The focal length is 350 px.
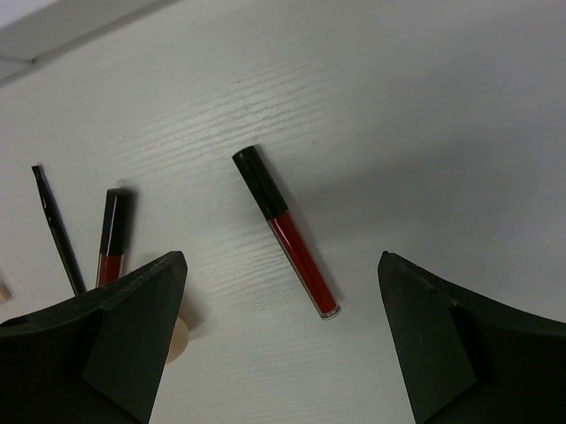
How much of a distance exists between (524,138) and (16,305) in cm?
32.0

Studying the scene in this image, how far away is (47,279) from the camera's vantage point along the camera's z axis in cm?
22.5

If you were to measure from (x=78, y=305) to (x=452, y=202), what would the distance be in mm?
167

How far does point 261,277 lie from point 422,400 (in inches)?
4.52

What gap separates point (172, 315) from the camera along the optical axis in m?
0.132

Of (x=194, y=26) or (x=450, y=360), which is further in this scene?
(x=194, y=26)

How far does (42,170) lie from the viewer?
205 millimetres

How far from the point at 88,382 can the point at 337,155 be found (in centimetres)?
14.1

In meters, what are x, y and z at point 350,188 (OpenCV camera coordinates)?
(0.037, -0.011, 0.181)

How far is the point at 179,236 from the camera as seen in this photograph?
0.203 meters

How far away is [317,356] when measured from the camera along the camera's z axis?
21.1cm

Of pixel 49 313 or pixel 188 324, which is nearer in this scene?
pixel 49 313

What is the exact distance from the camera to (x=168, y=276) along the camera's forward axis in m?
0.128

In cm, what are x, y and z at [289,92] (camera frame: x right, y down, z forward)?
(0.5, -5.9, 17.4)

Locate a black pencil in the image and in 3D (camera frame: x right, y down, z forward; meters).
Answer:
[55,221], at (-0.137, 0.006, 0.210)

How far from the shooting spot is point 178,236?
20.3 centimetres

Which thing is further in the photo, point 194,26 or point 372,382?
point 372,382

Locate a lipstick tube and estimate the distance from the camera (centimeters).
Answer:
(286, 231), 18.3 centimeters

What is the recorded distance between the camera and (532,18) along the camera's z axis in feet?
0.494
